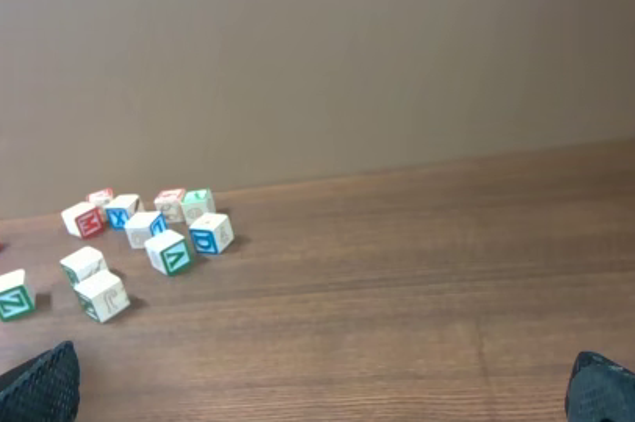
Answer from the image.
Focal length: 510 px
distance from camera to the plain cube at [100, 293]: 43.3 cm
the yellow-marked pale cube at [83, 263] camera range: 48.1 cm
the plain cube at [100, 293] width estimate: 3.8 cm
